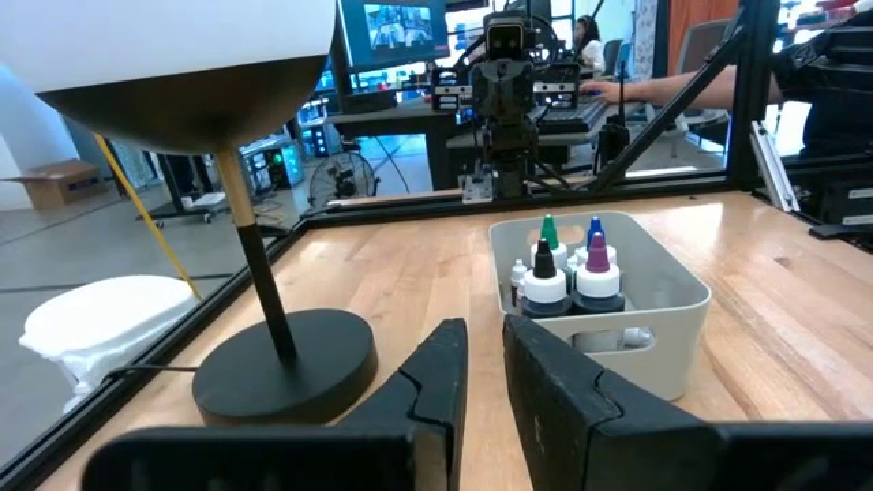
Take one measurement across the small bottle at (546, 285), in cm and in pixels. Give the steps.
Physical size: about 5.0 cm
Edge pixels: (546, 240), (546, 317)
Size in the image = 317 - 240 = 77 px
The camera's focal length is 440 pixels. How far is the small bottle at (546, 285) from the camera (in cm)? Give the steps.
Depth = focal length * physical size / size in the image = 440 * 5.0 / 77 = 28.6 cm
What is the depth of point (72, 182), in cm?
476.2
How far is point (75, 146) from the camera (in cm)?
503.2
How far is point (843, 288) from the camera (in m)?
0.410
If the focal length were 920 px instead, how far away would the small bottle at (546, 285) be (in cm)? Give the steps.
Depth = focal length * physical size / size in the image = 920 * 5.0 / 77 = 59.7 cm
